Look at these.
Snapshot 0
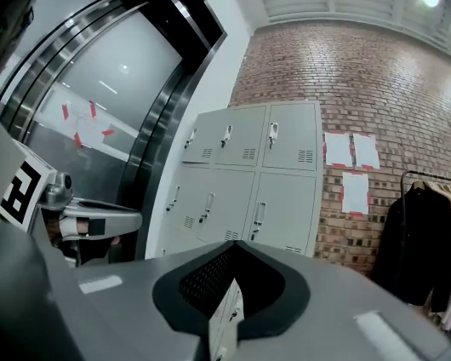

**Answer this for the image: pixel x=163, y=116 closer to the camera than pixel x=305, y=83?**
yes

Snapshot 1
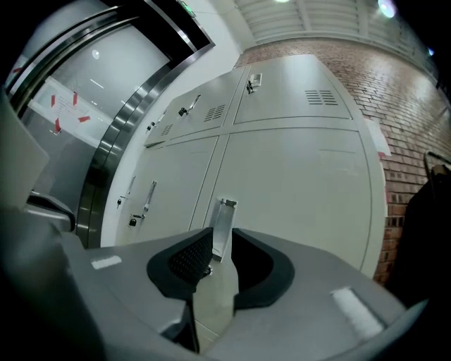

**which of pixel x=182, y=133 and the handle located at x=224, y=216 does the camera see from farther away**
pixel x=182, y=133

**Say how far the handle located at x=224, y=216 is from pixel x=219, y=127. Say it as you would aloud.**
twenty-one centimetres

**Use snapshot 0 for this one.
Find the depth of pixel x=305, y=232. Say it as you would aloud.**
forty-five centimetres

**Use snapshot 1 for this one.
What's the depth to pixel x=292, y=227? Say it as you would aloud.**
twelve centimetres

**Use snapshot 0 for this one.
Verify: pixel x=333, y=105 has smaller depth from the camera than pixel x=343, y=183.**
no

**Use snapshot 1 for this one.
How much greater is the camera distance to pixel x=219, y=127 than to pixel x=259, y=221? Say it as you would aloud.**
twelve centimetres

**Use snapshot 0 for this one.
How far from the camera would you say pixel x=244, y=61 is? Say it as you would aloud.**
one hundred sixty-nine centimetres

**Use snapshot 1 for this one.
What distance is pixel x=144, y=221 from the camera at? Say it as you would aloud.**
twenty-eight centimetres

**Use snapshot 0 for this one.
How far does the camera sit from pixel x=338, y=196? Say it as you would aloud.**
seventy-one centimetres

